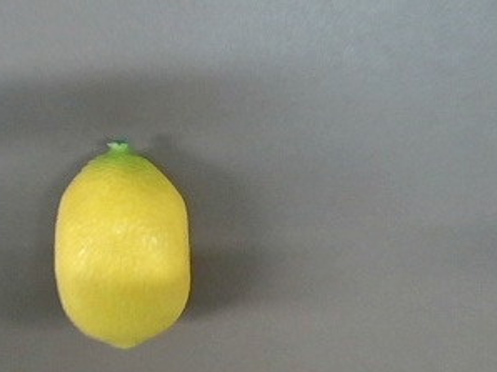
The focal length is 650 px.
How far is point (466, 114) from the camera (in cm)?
30.3
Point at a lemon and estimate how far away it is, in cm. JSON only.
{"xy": [120, 264], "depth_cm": 26.5}
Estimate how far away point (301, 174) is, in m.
0.312
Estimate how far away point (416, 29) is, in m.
0.296
